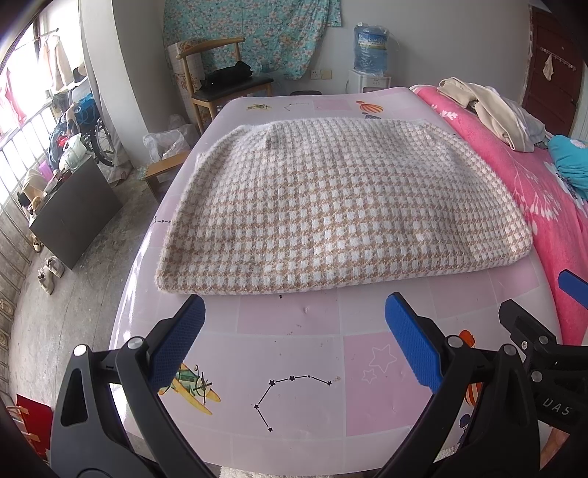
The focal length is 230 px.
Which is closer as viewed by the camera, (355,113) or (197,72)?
(355,113)

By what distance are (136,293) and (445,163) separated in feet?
1.42

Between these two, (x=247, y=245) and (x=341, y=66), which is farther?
(x=341, y=66)

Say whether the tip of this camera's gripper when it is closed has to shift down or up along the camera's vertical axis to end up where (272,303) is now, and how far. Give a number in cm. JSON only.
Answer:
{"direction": "down", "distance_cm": 3.1}

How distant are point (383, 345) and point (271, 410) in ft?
0.37

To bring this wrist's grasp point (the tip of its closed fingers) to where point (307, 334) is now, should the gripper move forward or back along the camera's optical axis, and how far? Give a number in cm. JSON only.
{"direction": "forward", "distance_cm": 5.8}

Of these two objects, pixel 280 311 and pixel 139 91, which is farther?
pixel 139 91

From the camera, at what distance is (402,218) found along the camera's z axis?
0.21 meters

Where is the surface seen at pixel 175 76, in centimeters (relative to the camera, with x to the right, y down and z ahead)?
(-86.0, -113.7, 115.5)

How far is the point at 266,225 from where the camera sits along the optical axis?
22.9cm

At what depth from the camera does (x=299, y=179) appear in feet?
0.78

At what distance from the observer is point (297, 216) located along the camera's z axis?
226 mm

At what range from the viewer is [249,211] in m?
0.23

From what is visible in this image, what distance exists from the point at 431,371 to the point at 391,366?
13.4 cm

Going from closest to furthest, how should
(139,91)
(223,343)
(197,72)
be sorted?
(223,343), (139,91), (197,72)

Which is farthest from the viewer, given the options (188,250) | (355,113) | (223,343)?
(355,113)

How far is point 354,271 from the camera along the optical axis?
0.19 meters

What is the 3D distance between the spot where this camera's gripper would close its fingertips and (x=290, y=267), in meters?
0.07

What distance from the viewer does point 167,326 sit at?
0.07m

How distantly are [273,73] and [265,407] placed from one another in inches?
72.68

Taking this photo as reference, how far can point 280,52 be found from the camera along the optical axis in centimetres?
128.0

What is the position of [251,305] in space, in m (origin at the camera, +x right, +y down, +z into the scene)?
(-0.042, 0.069, 0.208)

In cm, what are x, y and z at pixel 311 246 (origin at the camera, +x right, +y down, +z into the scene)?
(1.5, 1.1, 21.6)

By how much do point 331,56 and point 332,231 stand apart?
70.01 inches

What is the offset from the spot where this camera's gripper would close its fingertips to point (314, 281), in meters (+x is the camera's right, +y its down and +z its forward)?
(0.017, 0.007, 0.067)

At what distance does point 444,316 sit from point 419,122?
0.34m

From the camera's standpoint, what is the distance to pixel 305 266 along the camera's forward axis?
202 mm
